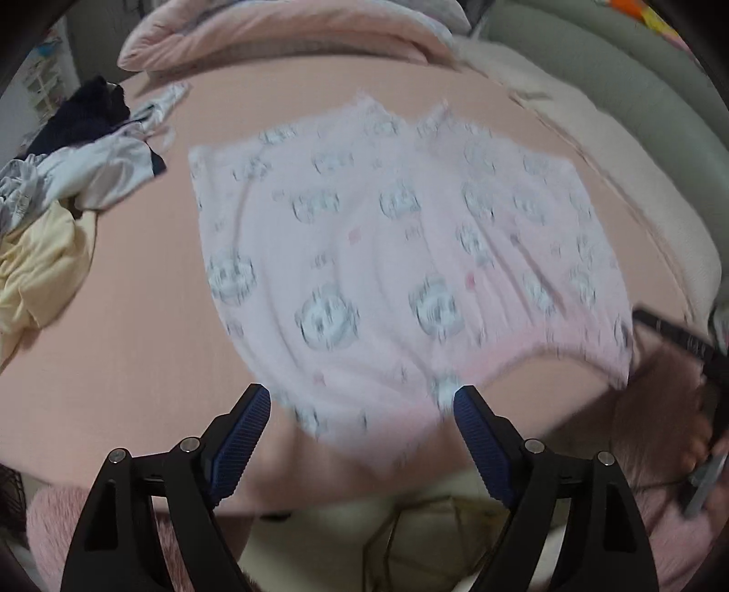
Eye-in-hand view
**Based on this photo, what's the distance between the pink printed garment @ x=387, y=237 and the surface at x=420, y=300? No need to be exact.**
0.06 meters

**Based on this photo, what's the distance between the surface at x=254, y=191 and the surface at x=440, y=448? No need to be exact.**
0.27 meters

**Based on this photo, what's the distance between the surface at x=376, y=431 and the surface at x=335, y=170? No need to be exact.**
0.24 meters

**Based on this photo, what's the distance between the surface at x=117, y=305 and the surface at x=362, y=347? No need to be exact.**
0.23 meters

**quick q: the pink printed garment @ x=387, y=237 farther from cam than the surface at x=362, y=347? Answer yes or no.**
yes

